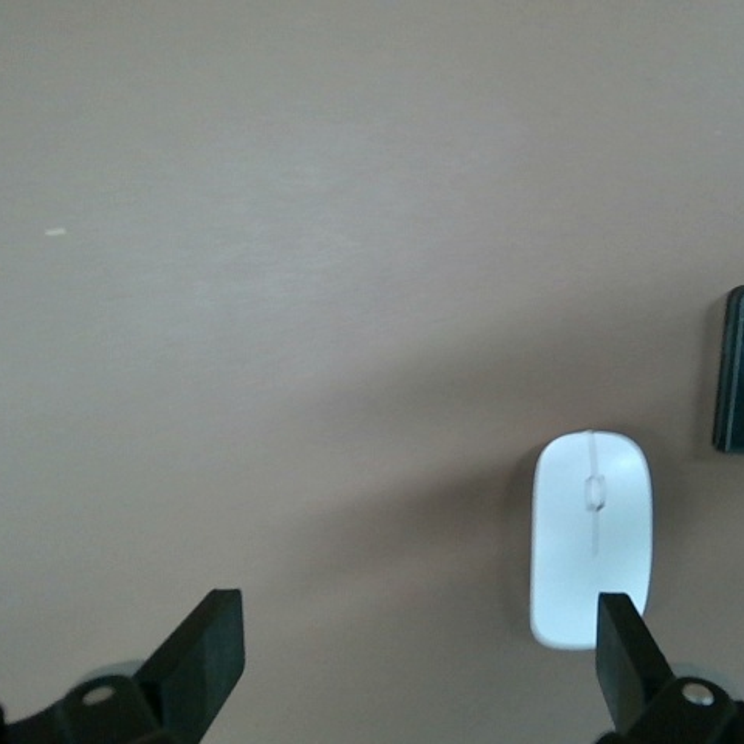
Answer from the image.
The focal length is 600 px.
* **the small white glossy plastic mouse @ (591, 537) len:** 11.0 centimetres
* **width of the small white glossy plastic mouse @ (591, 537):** 6.0 centimetres
